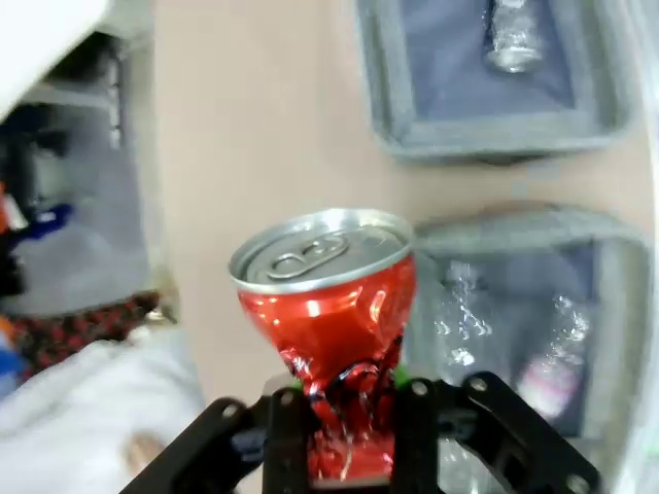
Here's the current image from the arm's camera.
Operator: In this image, which is closer: the red can at (330, 310) or the point at (483, 173)?
A: the red can at (330, 310) B: the point at (483, 173)
Robot: A
Operator: Can you tell me whether the point at (623, 252) or the point at (301, 231) is closer to the camera?
A: the point at (301, 231) B: the point at (623, 252)
Robot: A
Operator: Tell me how far into the scene the point at (424, 71) sits, measured from the camera.
A: 32.4 cm B: 130.7 cm C: 65.1 cm D: 16.2 cm
Robot: A
Operator: What's the distance to the point at (101, 117) from the camera position?
A: 163.8 cm B: 320.8 cm
Robot: A
Operator: What's the distance to the point at (328, 467) from the camera position?
A: 19.9 cm B: 9.8 cm
Robot: B
